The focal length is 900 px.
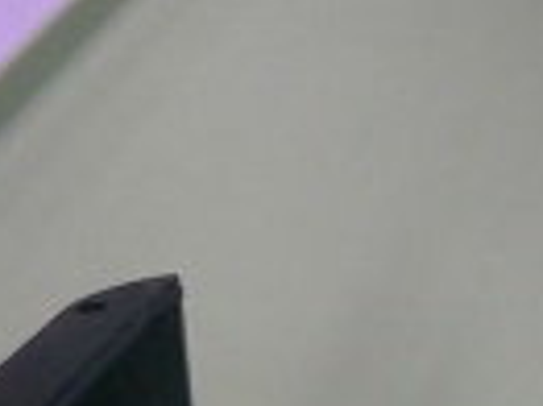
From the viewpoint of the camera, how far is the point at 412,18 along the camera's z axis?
0.923 ft

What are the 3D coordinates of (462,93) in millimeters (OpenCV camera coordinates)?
(56, -33, 263)

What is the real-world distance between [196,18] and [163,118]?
0.04 meters

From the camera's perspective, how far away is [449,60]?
0.27 m

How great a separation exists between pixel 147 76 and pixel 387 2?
0.08m

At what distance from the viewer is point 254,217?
0.23 metres

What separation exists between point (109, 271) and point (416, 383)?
76 millimetres

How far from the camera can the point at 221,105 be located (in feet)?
0.83

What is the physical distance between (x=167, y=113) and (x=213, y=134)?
1.4 centimetres

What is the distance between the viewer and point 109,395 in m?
0.08

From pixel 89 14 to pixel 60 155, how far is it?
4.6 cm

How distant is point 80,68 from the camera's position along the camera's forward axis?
25.7 centimetres

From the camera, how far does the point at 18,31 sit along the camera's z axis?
0.27 m

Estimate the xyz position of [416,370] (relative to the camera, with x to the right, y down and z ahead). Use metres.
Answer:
(0.034, 0.039, 0.207)

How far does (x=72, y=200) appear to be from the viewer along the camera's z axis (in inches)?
9.10

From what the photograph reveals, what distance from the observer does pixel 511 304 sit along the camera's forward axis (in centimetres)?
21.9

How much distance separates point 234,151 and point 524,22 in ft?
0.35

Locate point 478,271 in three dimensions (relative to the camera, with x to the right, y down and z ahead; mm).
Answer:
(53, 17, 225)
